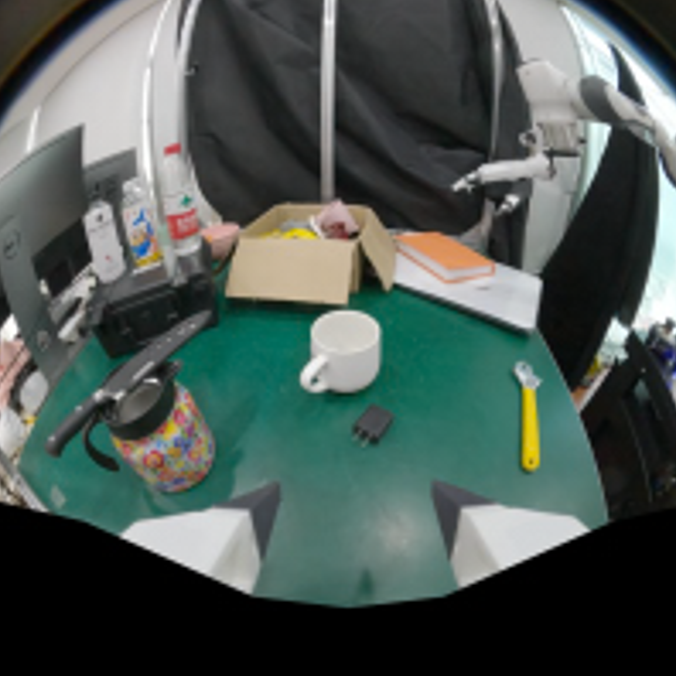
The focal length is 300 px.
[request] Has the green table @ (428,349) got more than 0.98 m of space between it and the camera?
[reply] no
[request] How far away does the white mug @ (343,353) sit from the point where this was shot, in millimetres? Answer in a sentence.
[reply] The z-distance from the camera to the white mug @ (343,353) is 348 mm.
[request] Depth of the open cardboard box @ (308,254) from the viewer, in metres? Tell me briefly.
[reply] The open cardboard box @ (308,254) sits 0.528 m from the camera.
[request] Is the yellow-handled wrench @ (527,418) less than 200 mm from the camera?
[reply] no
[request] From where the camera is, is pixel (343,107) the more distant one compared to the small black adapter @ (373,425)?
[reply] yes
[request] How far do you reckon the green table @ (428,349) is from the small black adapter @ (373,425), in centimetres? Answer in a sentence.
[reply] Measured point to point, the green table @ (428,349) and the small black adapter @ (373,425) are 19.4 cm apart.
